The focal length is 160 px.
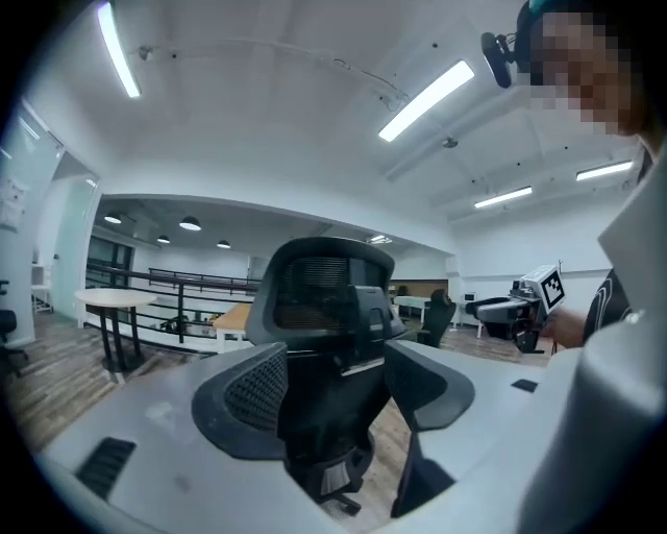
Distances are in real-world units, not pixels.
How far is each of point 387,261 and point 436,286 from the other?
5739 mm

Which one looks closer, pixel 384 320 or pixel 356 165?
pixel 384 320

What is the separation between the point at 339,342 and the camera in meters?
0.251

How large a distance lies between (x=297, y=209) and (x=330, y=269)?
2.332m

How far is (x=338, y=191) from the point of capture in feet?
8.857

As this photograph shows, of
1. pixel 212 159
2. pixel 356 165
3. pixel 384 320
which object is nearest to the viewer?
pixel 384 320

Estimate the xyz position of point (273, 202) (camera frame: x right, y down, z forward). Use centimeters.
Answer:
(-92.4, -96.0, 220.8)

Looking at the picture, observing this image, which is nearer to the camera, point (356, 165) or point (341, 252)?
point (341, 252)

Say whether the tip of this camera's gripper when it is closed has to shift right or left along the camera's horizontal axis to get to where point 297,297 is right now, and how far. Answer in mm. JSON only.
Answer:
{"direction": "left", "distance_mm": 73}

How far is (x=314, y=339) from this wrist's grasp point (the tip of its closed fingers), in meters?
0.152

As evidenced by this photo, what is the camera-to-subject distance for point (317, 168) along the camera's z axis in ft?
8.479

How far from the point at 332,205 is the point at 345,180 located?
0.657 m

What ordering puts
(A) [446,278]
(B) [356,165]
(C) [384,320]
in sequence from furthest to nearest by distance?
(A) [446,278] > (B) [356,165] > (C) [384,320]

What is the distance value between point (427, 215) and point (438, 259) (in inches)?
73.44

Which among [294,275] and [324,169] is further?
[324,169]

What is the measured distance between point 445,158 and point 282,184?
9.945 feet

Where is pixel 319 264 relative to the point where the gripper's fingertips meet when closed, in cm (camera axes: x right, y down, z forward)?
(-3.4, -5.6, 16.5)

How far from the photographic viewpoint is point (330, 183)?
2.663 metres

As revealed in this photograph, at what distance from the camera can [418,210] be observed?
11.784ft

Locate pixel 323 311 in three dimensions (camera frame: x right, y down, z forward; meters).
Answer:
(-0.019, 0.081, 0.275)

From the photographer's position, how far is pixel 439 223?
12.899ft

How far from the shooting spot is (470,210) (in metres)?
3.493

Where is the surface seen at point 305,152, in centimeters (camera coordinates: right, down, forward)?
(-52.8, -209.9, 252.4)

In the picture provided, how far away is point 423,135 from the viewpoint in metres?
2.009

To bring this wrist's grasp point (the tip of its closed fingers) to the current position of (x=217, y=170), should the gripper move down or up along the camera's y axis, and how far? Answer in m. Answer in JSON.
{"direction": "up", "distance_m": 1.547}

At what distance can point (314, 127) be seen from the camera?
2.179 m

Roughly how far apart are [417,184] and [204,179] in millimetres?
4190
